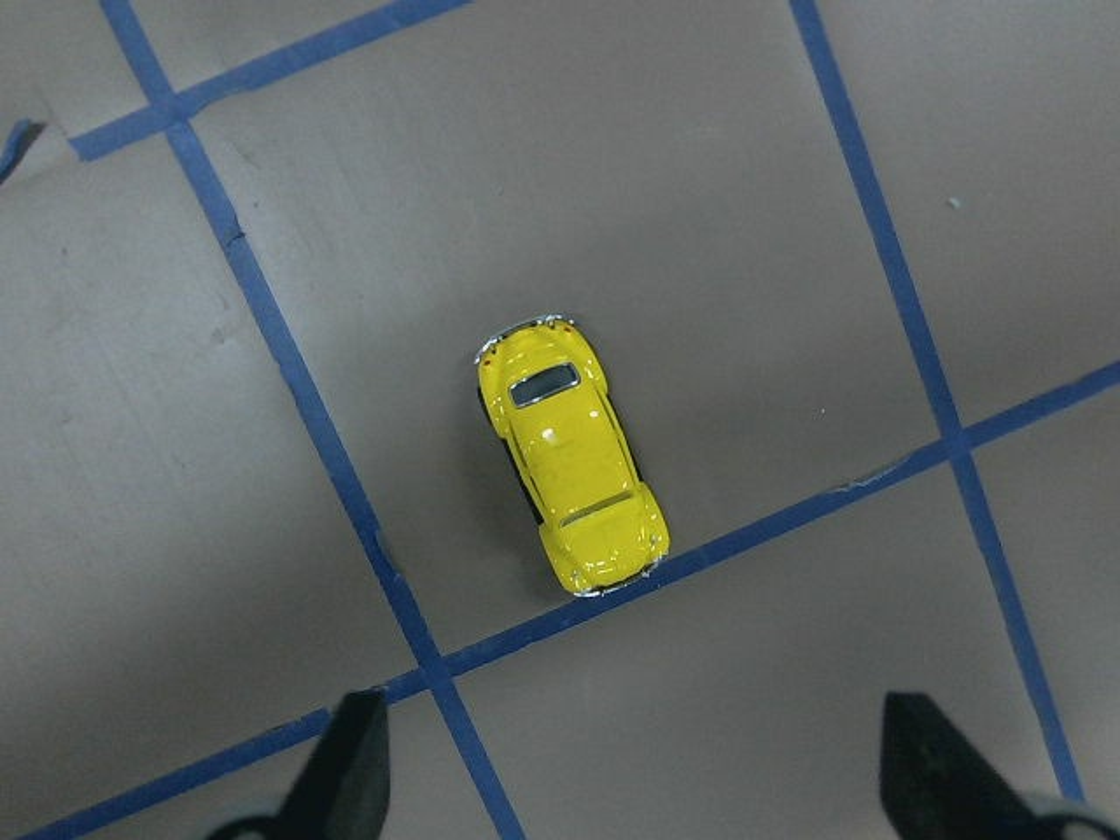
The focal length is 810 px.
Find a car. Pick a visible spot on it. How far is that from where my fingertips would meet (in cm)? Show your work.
Where the fingertips would meet: at (627, 714), depth ≈ 16.0 cm
Car: at (543, 380), depth ≈ 29.7 cm
Forward = object depth − fingertip depth = 29.7 − 16.0 = 13.7 cm
Right of the fingertips ≈ -2.0 cm
Down from the fingertips ≈ -7.3 cm
Straight-line distance = √(forward² + right² + down²) = √(13.7² + (-2.0)² + (-7.3)²) = 15.7 cm
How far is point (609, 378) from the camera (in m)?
0.33
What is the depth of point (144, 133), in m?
0.30
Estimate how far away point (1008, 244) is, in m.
0.34
